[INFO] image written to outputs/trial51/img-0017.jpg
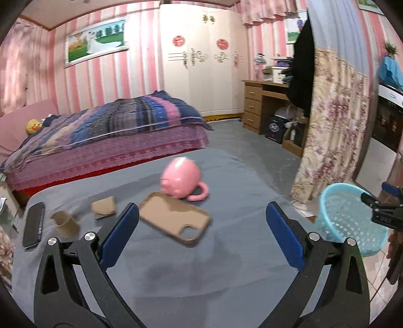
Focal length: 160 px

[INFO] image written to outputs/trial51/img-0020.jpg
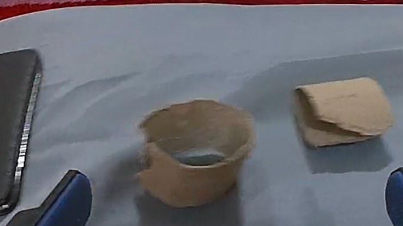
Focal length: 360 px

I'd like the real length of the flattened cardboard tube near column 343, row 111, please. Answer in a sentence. The true length of the flattened cardboard tube near column 343, row 111, not its pixel size, is 63 mm.
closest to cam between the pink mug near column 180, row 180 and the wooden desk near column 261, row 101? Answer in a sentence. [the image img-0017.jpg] The nearer to the camera, of the pink mug near column 180, row 180 and the wooden desk near column 261, row 101, is the pink mug.
